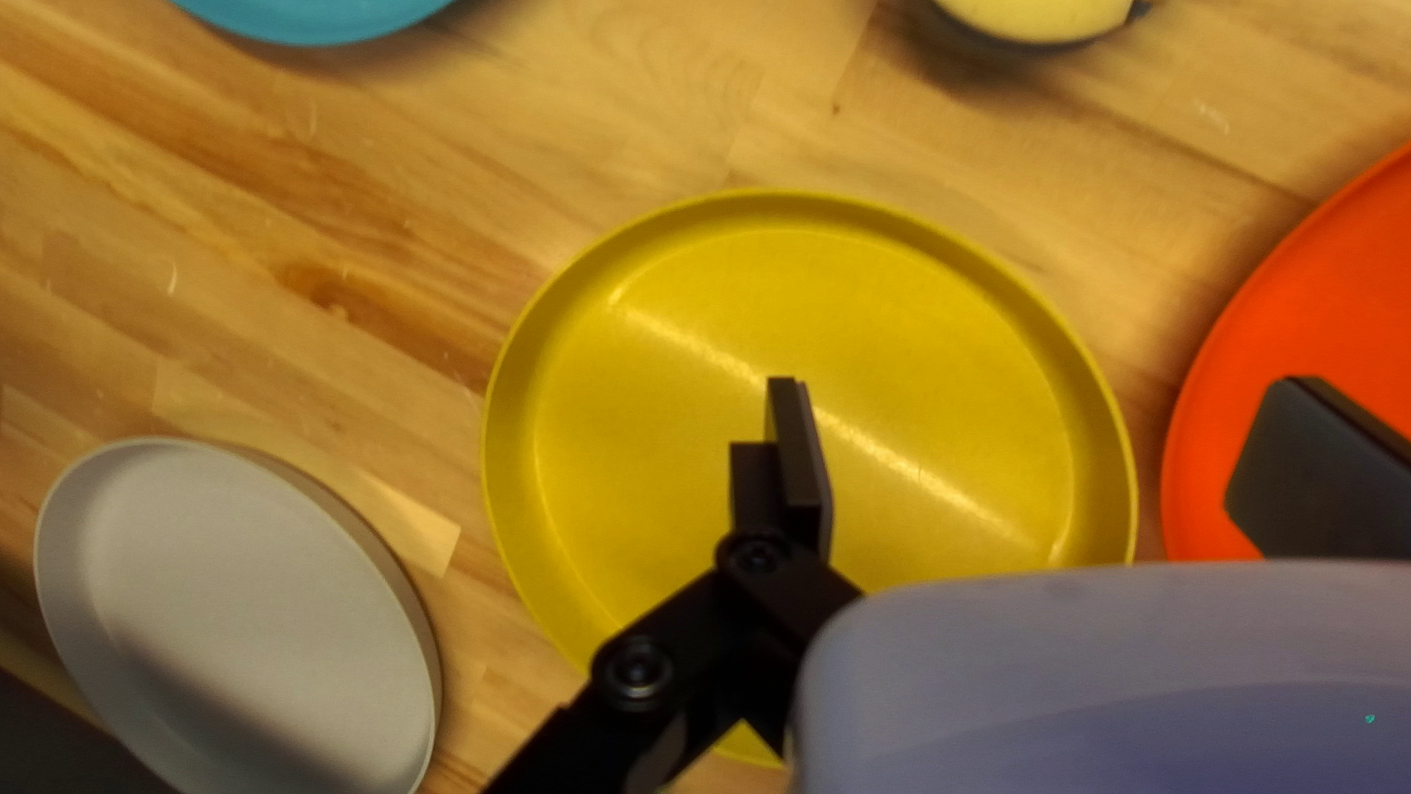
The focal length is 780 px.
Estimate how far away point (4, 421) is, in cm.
43.7
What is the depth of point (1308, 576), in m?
0.078
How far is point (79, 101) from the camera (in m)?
0.354
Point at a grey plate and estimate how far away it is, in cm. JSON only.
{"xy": [232, 607], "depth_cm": 43.2}
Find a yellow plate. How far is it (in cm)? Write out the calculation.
Location: (757, 285)
Edge pixels: (484, 464), (1080, 346)
Apparent size = √((1080 - 484)² + (464 - 346)²) = 608 px
True size ≈ 23.4 cm
Distance = focal length × true size / apparent size = 780 × 23.4 / 608 = 30.0 cm
